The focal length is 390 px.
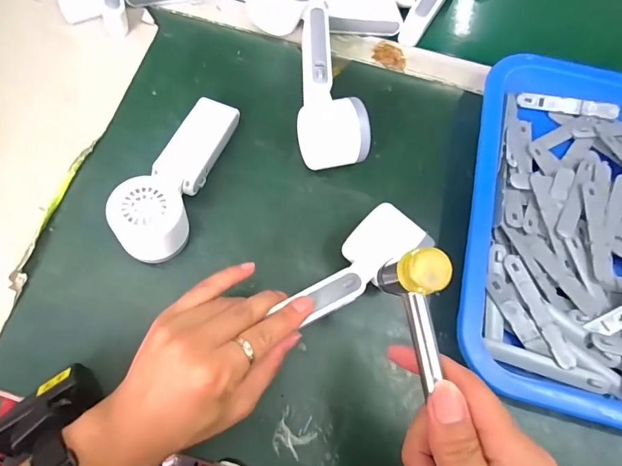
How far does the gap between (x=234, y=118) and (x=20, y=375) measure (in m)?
0.29

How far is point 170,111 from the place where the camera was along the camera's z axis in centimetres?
38.8

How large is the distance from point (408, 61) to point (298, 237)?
236 mm

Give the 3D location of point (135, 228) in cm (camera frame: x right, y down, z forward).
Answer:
(-13.5, -0.3, 28.2)

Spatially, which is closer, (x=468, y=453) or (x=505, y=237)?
(x=468, y=453)

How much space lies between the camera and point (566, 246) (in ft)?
1.18

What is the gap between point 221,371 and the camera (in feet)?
0.75

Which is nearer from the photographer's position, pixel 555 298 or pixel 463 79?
pixel 555 298

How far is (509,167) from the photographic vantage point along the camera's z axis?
381 millimetres

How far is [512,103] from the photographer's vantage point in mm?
421

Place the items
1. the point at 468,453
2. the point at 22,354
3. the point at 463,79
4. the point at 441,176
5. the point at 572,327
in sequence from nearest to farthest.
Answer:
the point at 468,453, the point at 22,354, the point at 572,327, the point at 441,176, the point at 463,79

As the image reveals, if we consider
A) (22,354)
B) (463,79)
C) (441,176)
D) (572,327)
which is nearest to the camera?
(22,354)

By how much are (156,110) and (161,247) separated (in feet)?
0.55

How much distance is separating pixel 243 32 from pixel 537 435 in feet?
1.54

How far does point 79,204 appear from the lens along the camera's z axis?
342mm

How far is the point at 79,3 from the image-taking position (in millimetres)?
397

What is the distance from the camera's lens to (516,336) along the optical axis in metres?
0.33

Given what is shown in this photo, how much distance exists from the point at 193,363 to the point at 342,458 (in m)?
0.15

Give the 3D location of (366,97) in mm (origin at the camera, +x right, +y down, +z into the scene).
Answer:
(56, -142, 414)

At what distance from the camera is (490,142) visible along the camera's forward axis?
36.8 centimetres

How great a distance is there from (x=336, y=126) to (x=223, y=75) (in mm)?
150

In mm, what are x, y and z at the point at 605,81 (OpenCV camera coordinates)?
(293, -152, 421)

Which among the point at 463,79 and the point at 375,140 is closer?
the point at 375,140
